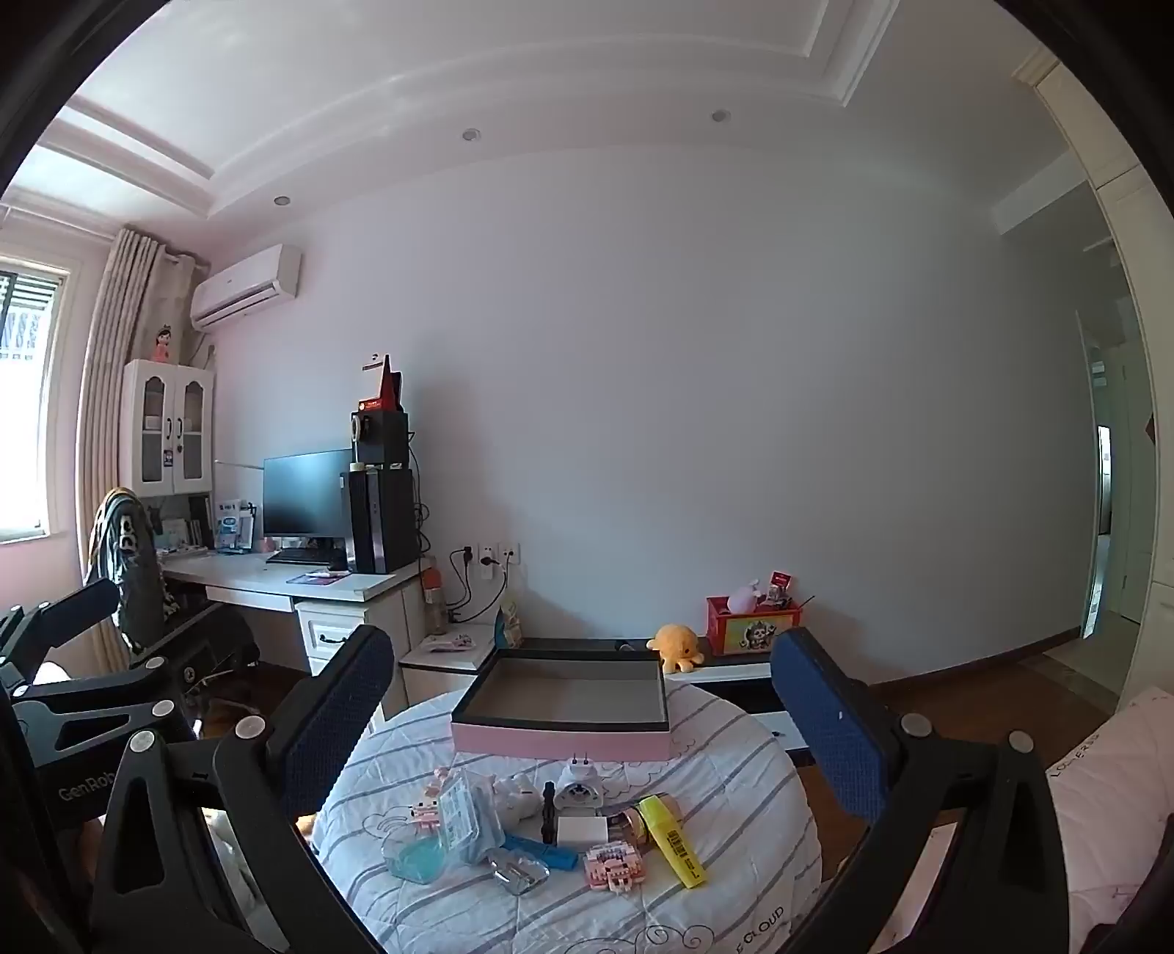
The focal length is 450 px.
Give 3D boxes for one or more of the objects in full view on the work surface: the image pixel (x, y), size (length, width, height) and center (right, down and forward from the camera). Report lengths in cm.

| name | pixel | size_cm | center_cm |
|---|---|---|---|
| clear plastic packet | [518, 872] | [5.9, 3.1, 1.8] | [-6.3, 35.3, 28.5] |
| yellow highlighter | [666, 831] | [8.5, 2.0, 5.6] | [7.8, 32.9, 30.1] |

